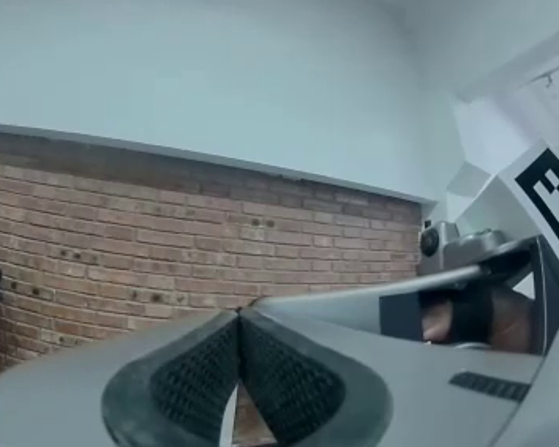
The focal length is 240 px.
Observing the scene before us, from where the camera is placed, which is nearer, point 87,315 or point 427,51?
point 87,315

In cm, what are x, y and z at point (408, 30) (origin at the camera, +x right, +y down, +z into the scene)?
(116.7, -155.9, 157.2)

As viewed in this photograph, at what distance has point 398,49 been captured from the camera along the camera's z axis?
147.1 cm

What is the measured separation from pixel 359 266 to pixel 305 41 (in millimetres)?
1248

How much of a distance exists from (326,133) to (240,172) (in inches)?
17.57

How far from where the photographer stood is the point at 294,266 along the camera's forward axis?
3.657ft

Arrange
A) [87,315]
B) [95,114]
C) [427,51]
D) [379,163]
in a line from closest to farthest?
[95,114], [87,315], [379,163], [427,51]

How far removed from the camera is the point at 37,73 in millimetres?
558

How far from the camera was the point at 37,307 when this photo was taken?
2.119ft

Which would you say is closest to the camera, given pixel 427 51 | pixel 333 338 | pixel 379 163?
pixel 333 338

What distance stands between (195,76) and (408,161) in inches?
48.32

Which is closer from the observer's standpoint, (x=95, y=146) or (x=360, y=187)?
(x=95, y=146)

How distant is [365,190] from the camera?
48.51 inches

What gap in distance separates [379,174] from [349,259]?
1.514 feet

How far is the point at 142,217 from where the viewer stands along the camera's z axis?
85.7 cm

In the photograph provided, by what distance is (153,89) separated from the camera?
0.78 meters

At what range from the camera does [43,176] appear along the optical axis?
0.68 meters

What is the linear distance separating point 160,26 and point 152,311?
1282 mm

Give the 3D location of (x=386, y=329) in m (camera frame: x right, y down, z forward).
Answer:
(0.043, 0.043, 0.093)

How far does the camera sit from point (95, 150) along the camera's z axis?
2.566 feet

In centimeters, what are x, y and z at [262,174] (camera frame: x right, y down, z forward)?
(-7.3, -22.6, 108.7)

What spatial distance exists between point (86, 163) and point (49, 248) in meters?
0.39

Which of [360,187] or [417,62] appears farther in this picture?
[417,62]
